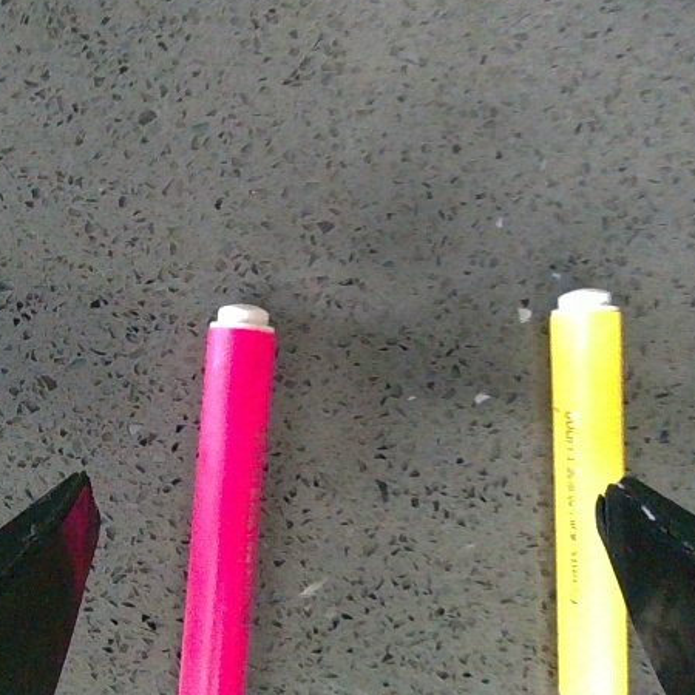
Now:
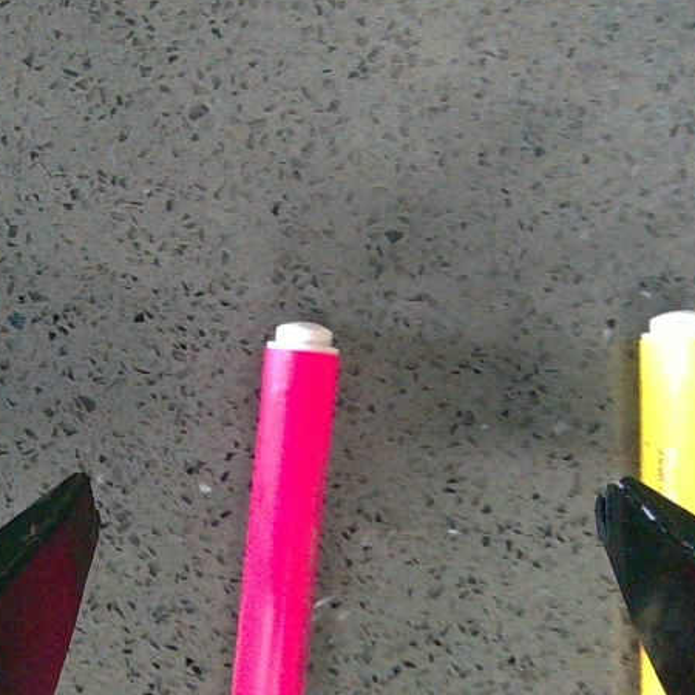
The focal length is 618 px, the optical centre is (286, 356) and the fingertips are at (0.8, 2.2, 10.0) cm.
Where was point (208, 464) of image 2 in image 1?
[160, 436]
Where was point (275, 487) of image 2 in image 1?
[219, 457]
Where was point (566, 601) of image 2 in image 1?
[489, 556]
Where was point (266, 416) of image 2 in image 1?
[210, 389]
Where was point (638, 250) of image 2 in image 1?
[548, 236]
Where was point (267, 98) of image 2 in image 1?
[209, 104]
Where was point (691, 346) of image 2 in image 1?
[589, 320]
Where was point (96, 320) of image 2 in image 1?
[56, 307]
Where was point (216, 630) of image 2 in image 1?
[169, 588]
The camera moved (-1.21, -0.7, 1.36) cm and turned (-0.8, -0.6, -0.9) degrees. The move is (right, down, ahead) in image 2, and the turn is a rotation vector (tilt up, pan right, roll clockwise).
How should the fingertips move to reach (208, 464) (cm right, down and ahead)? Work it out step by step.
Match in image 1: (160, 436)
Lens distortion: small
Corrected for the turn = (160, 436) rotated by (0.8, 0.6, 0.9) degrees = (166, 425)
Shift in x = 166 - 208 = -42 px
Pixels from centre = 166 - 286 = -120 px
Depth = (focal length * move right - pixels from centre * move ahead) / shift = (618 * (-1.21) - (-120) * 1.36) / (-42) = (-747.78 - (-163.2)) / (-42) = -584.58 / (-42) = 13.9 cm
Right of the camera = (x - centre x) * depth / focal length = (208 - 286) * 13.9 / 618 = -1.8 cm
Down from the camera = (y - centre y) * depth / focal length = (464 - 356) * 13.9 / 618 = 2.4 cm
Offset = (right, down, depth) - fingertips = (-1.8, 2.4, 13.9) - (0.8, 2.2, 10.0) = (-2.6, 0.2, 3.9) cm
Between the fingers? no
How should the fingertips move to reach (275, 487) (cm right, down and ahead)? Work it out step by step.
Match in image 1: (219, 457)
Lens distortion: small
Corrected for the turn = (219, 457) rotated by (0.8, 0.6, 0.9) degrees = (224, 447)
Shift in x = 224 - 275 = -51 px
Pixels from centre = 224 - 286 = -62 px
Depth = (focal length * move right - pixels from centre * move ahead) / shift = (618 * (-1.21) - (-62) * 1.36) / (-51) = (-747.78 - (-84.32)) / (-51) = -663.46 / (-51) = 13.0 cm
Right of the camera = (x - centre x) * depth / focal length = (275 - 286) * 13.0 / 618 = -0.2 cm
Down from the camera = (y - centre y) * depth / focal length = (487 - 356) * 13.0 / 618 = 2.8 cm
Offset = (right, down, depth) - fingertips = (-0.2, 2.8, 13.0) - (0.8, 2.2, 10.0) = (-1.0, 0.6, 3.0) cm
Between the fingers? no
